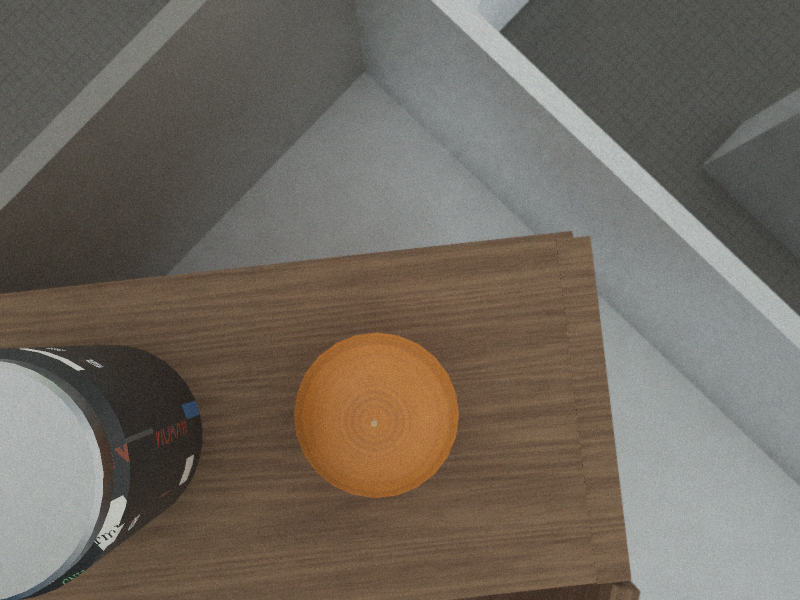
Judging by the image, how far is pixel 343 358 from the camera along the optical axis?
390 mm

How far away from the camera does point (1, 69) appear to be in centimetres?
215.7

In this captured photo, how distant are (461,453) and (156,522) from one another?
155 mm

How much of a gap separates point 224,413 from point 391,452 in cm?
10.8

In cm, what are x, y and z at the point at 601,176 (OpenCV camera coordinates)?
(17.9, -11.0, 79.8)

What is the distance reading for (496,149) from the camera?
3.313ft

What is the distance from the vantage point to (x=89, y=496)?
30.1 centimetres

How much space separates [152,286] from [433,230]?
0.794 m

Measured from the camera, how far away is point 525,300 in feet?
1.469

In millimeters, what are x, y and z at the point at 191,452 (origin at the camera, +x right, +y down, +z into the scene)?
(-97, 71, 417)

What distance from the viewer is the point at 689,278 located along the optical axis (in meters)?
0.839

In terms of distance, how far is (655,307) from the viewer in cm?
102.9

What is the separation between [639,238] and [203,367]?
53.5cm

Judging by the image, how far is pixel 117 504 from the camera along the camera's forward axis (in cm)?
31.8

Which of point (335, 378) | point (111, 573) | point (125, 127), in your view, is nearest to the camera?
point (335, 378)

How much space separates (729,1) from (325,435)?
83.18 inches

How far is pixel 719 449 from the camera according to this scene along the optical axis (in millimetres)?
1207

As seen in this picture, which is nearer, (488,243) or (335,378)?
(335,378)

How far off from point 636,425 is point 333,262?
0.858m

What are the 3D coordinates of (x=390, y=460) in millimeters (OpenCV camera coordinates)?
(-4, 68, 380)

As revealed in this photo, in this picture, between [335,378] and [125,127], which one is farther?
[125,127]

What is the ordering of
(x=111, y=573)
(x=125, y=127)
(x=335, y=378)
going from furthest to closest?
(x=125, y=127), (x=111, y=573), (x=335, y=378)
